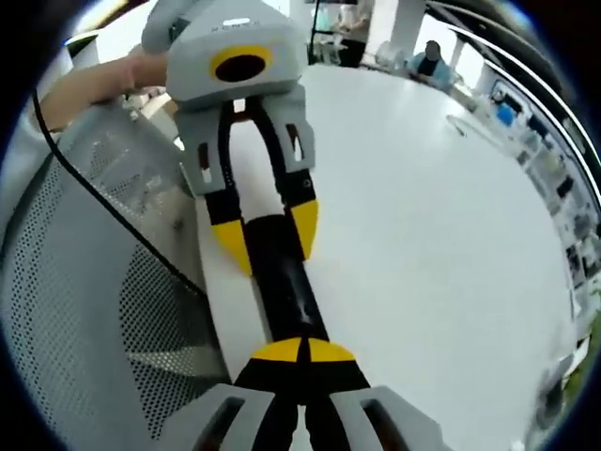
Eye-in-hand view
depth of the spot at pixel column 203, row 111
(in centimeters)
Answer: It's 9.2 centimeters away.
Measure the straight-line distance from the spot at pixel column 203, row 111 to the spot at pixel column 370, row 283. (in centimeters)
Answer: I get 17.5 centimeters.
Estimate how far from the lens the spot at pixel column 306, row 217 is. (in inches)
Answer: The camera is 5.2 inches from the spot at pixel column 306, row 217.
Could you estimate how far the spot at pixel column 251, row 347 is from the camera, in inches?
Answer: Depth: 4.9 inches.
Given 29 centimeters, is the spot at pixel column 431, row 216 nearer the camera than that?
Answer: Yes.
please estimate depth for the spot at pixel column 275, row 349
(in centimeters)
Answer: 8.5 centimeters, roughly.
